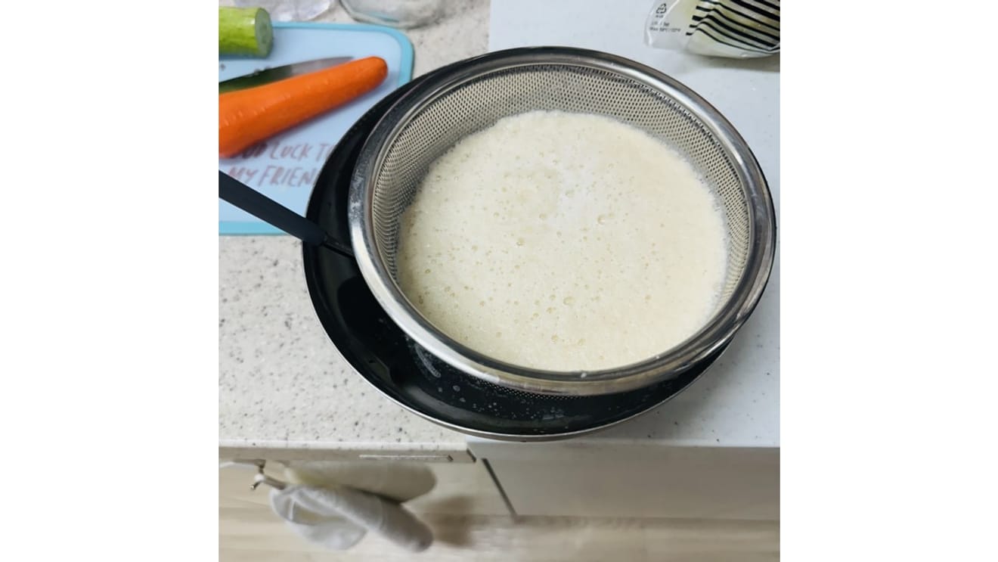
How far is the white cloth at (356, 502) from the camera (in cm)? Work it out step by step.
Endpoints: (253, 484), (432, 490)
Real span ≈ 22.6 cm
Span in the image = √((432 − 253)² + (490 − 484)²) = 179 px
Focal length ≈ 640 px
Depth = focal length × real span ÷ span in the image = 640 × 22.6 ÷ 179 = 80.8 cm
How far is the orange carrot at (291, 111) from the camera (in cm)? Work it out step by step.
Endpoints: (218, 119), (386, 77)
Real span ≈ 18.1 cm
Span in the image = √((386 − 218)² + (119 − 77)²) = 173 px
Depth = focal length × real span ÷ span in the image = 640 × 18.1 ÷ 173 = 67.0 cm
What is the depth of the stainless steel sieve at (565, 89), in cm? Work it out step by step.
Endpoints: (348, 220), (775, 220)
Real span ≈ 33.4 cm
Span in the image = 775 − 348 = 427 px
Depth = focal length × real span ÷ span in the image = 640 × 33.4 ÷ 427 = 50.1 cm
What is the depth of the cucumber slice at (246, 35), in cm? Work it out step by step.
Endpoints: (218, 31), (273, 31)
Real span ≈ 5.8 cm
Span in the image = 273 − 218 = 55 px
Depth = focal length × real span ÷ span in the image = 640 × 5.8 ÷ 55 = 67.5 cm
